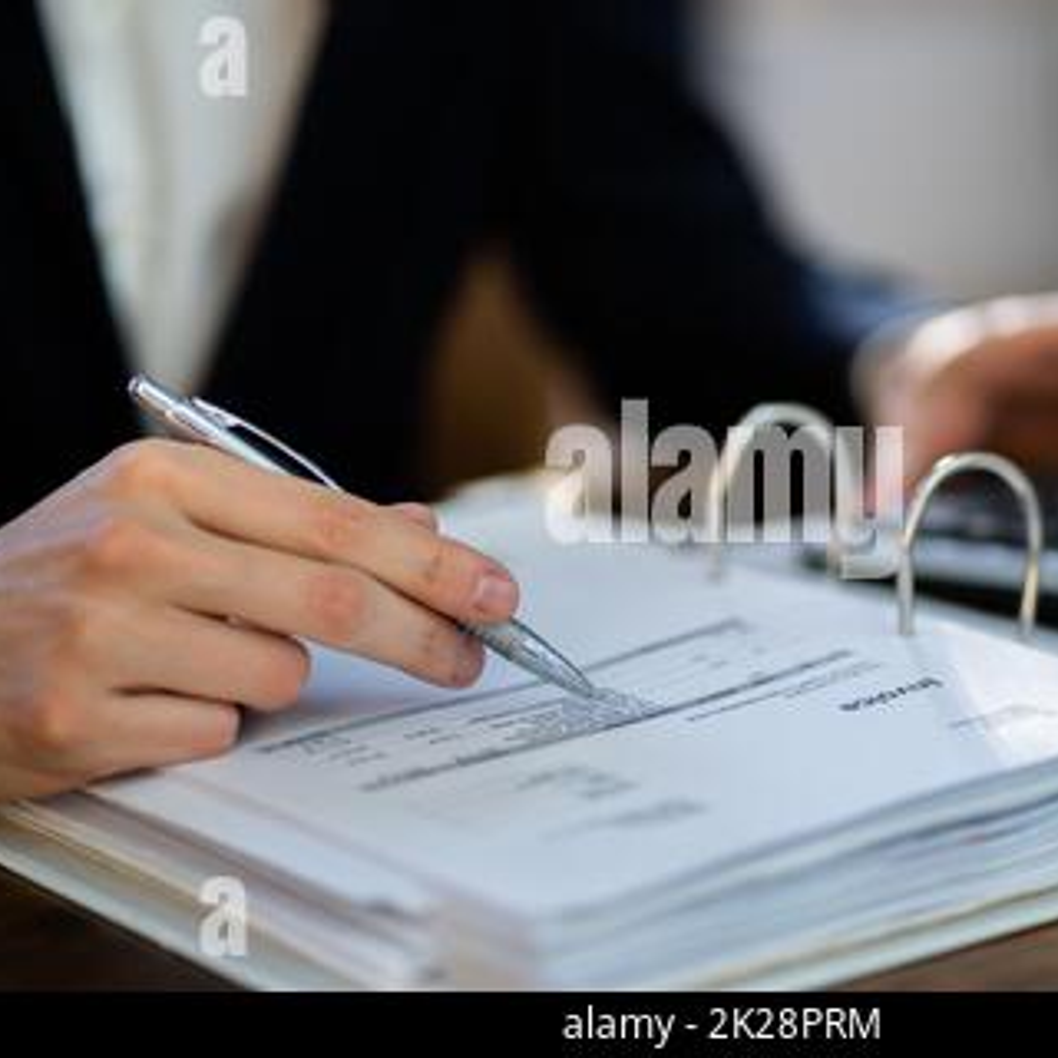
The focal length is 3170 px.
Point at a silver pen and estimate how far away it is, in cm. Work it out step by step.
Location: (295, 464)
Opposite edges: (137, 375), (593, 695)
Size in the image = √((593 − 137)² + (695 − 375)²) = 557 px
Physical size ≈ 14.2 cm
Distance = focal length × physical size ÷ size in the image = 3170 × 14.2 ÷ 557 = 80.8 cm
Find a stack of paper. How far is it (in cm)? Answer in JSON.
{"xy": [669, 785], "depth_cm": 72.3}
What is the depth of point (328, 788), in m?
0.738
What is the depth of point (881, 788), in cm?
71.6
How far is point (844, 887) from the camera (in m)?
0.708
